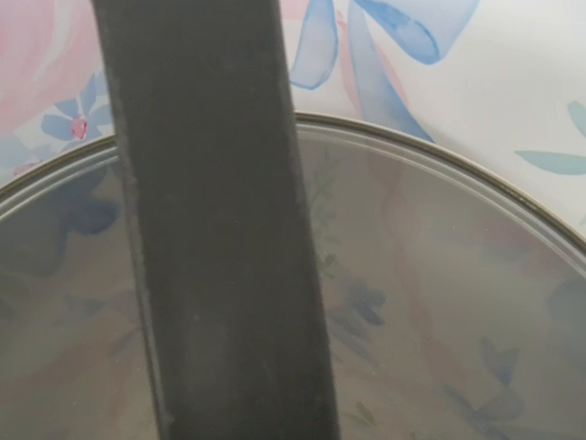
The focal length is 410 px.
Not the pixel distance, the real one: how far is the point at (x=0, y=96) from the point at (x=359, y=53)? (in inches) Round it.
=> ~9 inches
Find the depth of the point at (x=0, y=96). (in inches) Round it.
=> ~10 inches
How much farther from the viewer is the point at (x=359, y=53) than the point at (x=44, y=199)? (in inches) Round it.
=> ~5 inches
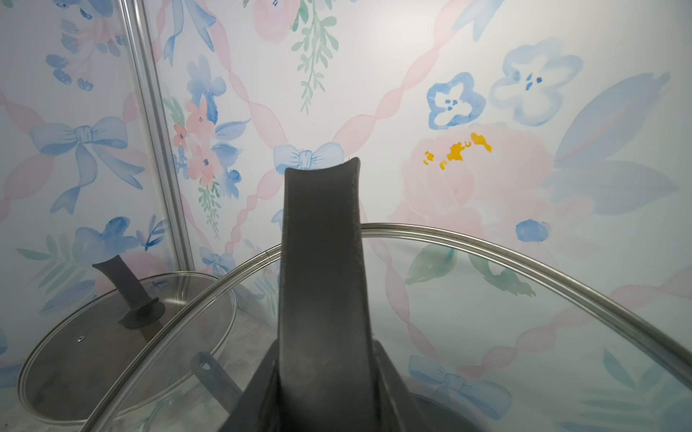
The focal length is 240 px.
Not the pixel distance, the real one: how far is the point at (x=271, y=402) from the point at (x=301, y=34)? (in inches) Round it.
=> ~17 inches
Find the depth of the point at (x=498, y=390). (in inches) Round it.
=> ~14 inches
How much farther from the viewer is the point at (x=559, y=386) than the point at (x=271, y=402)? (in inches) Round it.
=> ~10 inches
